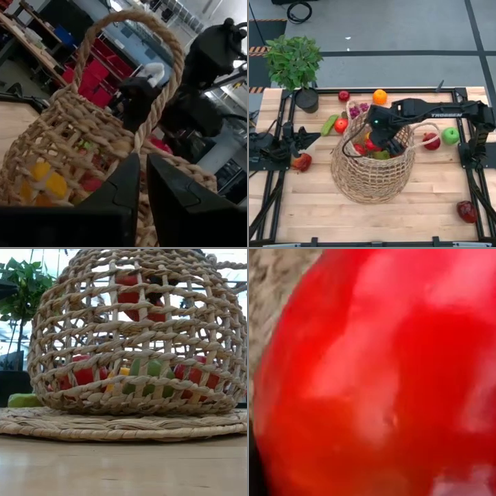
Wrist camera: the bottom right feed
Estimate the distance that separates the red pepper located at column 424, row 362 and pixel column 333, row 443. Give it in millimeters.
21 mm
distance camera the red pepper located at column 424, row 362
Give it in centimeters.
6.5 cm
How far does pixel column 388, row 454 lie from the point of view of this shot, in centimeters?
6.9 cm
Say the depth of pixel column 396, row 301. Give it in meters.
0.066 m
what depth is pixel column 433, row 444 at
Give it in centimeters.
6.8 cm
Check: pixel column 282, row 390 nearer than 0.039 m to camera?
Nope
